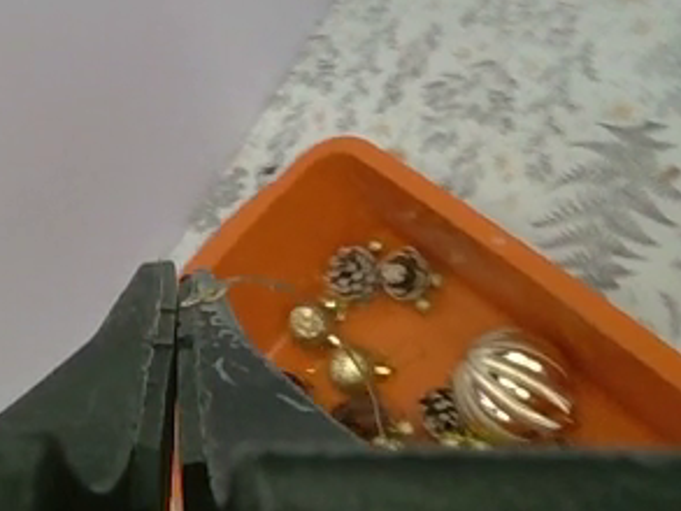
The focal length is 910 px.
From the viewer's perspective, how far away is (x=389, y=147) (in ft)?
2.723

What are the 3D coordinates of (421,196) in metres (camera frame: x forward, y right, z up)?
(0.649, 0.055, 0.042)

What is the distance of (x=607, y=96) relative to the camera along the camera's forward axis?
74.6cm

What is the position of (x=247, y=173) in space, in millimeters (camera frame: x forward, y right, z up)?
(903, -94, 83)

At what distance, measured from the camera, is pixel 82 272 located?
0.833 m

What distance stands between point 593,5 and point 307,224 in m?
0.307

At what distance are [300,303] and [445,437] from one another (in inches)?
7.44

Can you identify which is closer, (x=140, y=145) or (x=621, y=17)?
(x=621, y=17)

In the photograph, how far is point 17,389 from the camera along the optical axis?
32.33 inches

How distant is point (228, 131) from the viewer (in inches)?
35.88

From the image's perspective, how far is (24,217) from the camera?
76.4 centimetres

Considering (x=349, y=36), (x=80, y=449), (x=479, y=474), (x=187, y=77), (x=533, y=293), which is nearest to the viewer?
(x=479, y=474)

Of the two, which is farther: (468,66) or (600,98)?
(468,66)

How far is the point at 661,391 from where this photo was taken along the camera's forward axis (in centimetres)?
53.8

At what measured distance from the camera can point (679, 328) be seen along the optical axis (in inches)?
25.19

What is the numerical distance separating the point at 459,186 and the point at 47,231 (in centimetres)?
36.0

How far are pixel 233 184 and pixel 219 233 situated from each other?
0.188m
